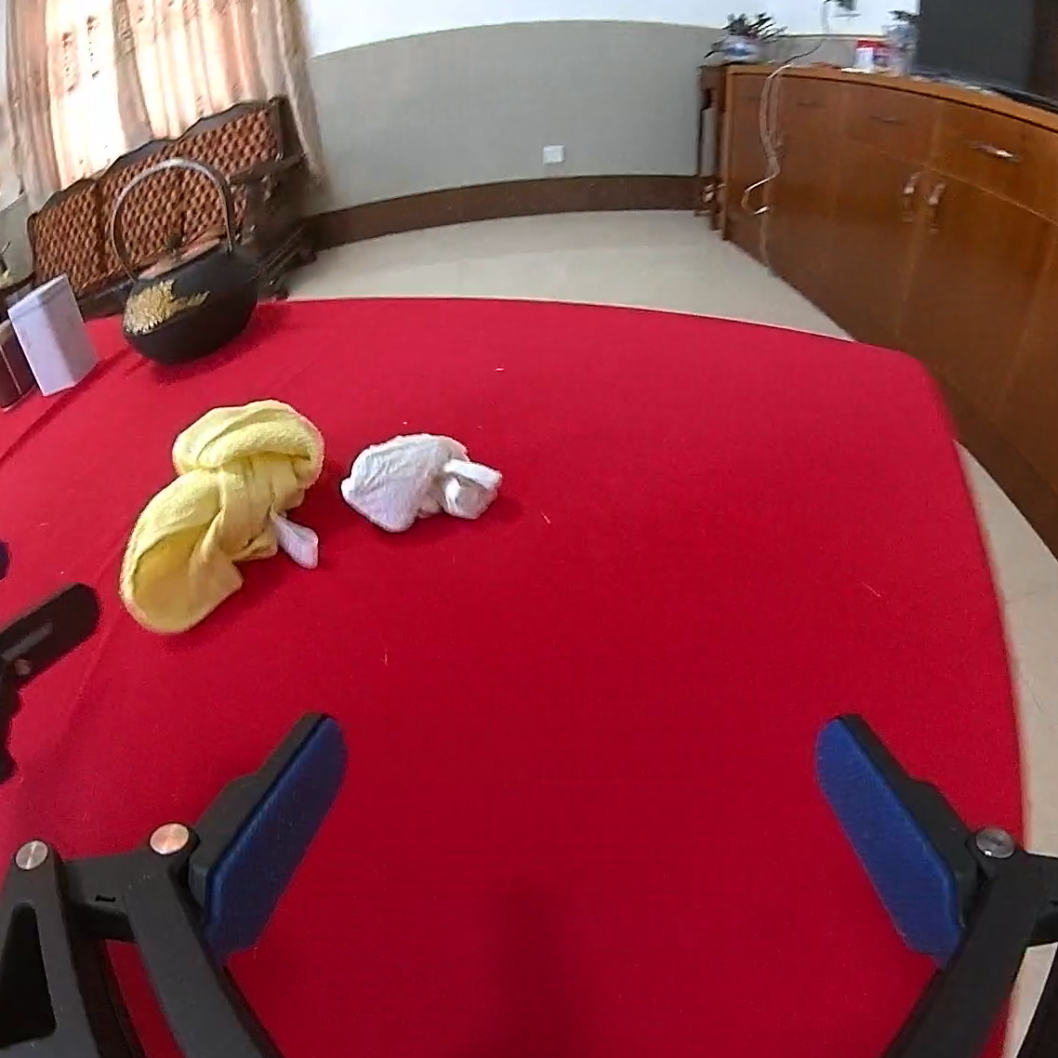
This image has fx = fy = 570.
If the arm is centered on the white crumpled wad at (416,481) and needs to be centered on the black iron kettle at (189,304), does it move right or left in the camera view?
Left.
From which side should air be blown at the small white scrap at (296,546) to move it toward the photo's middle, right or left?
Left.
If you moved straight from the lens to each object at the same pace, which trip, to the black iron kettle at (189,304) or the small white scrap at (296,546), would be slower?
The black iron kettle.
